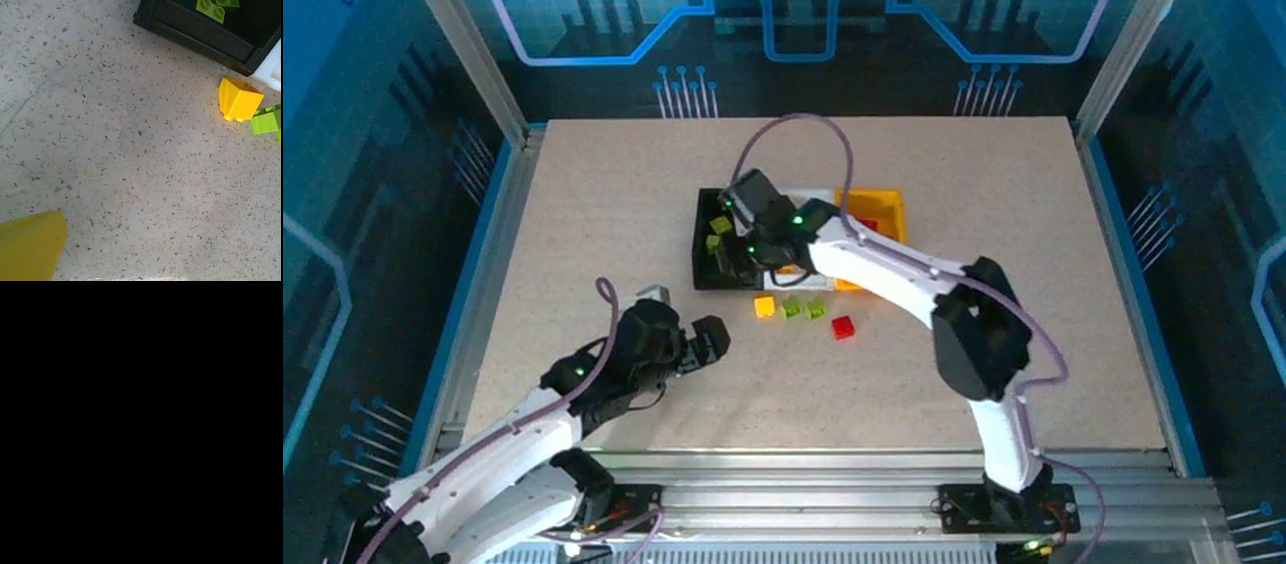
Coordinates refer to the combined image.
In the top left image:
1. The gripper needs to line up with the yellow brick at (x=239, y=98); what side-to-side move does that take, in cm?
Right by 5.6 cm.
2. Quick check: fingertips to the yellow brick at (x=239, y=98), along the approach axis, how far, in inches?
5.5 in.
